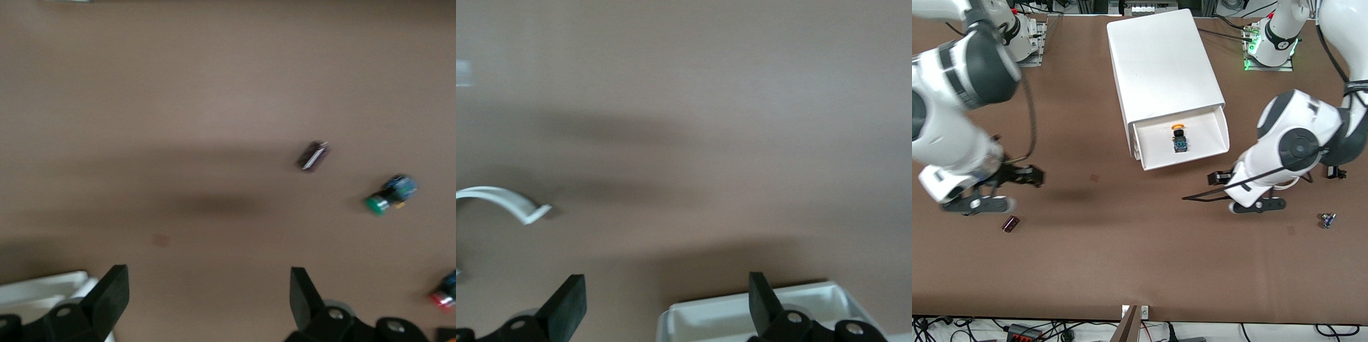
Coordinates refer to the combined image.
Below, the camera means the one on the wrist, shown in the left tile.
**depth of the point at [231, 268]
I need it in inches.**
20.7 inches

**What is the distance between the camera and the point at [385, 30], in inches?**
17.7 inches

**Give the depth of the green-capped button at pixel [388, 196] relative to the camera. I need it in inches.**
18.6 inches

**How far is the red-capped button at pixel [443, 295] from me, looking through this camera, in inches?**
19.8 inches

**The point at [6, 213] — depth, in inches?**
20.4 inches

